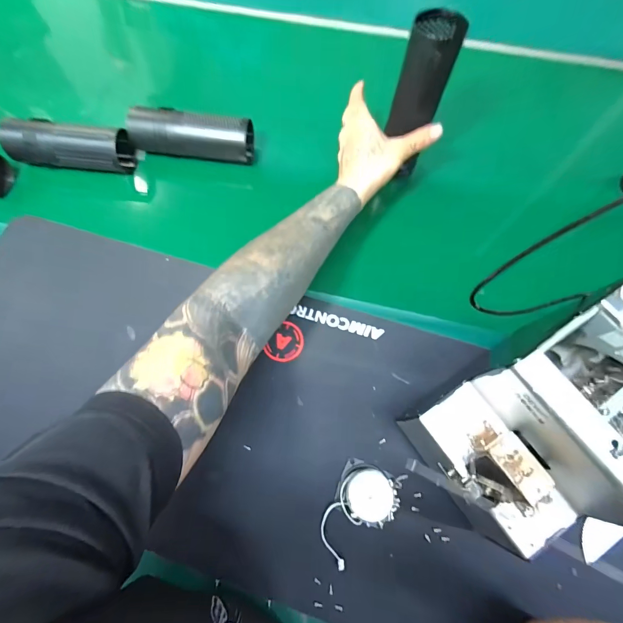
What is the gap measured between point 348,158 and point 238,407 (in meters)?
0.320

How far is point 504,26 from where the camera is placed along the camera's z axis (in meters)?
0.870

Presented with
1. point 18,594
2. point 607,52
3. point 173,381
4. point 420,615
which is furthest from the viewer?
point 607,52

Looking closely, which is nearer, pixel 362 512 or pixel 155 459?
pixel 155 459

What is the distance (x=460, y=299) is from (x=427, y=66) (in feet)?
2.133

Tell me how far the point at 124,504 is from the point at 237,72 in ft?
5.085

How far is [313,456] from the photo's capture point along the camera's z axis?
33.5 centimetres

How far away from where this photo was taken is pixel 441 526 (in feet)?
1.029

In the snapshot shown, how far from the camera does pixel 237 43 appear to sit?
1.222 metres

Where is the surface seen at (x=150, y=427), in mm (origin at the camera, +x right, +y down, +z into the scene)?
(-91, 66, 178)

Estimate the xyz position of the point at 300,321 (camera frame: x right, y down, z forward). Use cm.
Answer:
(-1.3, 1.3, 38.9)

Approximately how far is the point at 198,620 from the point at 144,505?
92 mm

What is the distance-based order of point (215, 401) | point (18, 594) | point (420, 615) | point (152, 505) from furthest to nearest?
point (420, 615) > point (215, 401) > point (152, 505) > point (18, 594)

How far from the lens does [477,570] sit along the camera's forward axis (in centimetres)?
29.6

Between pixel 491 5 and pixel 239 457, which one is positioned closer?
pixel 239 457

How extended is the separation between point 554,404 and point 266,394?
9.87 inches

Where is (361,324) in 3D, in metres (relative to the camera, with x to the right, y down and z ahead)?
(0.058, 0.017, 0.389)

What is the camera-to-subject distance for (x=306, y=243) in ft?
1.066

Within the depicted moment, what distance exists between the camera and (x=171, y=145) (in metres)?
0.469

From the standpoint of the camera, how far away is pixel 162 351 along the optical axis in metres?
0.218

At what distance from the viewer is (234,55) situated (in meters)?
1.267

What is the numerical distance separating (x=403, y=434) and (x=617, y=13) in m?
1.018

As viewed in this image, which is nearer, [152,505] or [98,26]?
[152,505]
